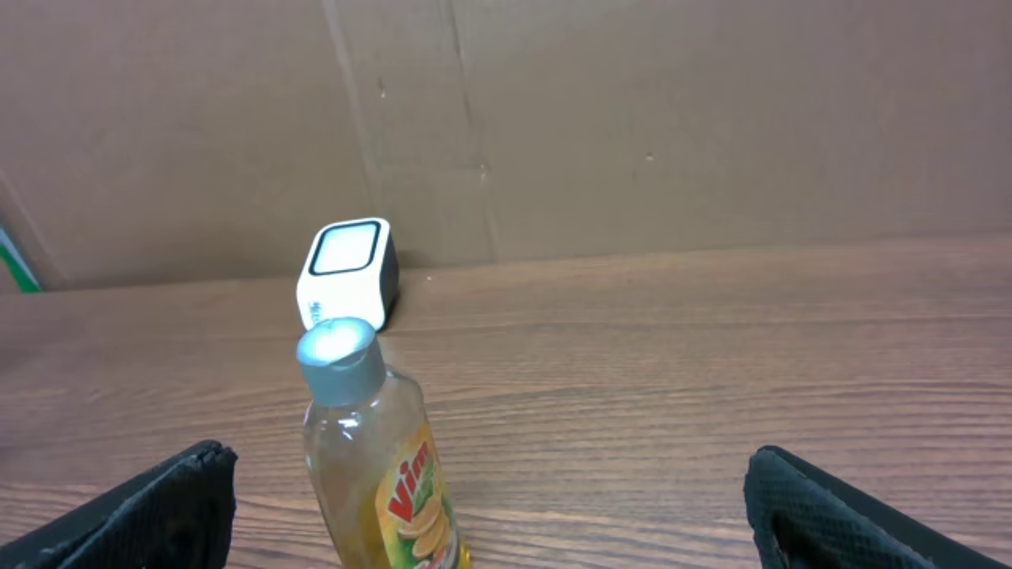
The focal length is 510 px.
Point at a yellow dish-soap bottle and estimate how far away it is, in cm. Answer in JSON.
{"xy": [367, 433], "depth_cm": 21.2}
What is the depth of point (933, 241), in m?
0.53
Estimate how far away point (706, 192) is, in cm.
57.2
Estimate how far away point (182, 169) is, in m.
0.70
